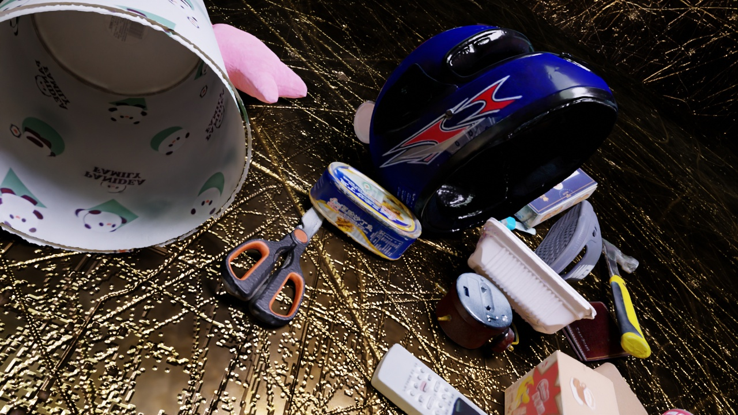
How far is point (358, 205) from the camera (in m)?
0.654
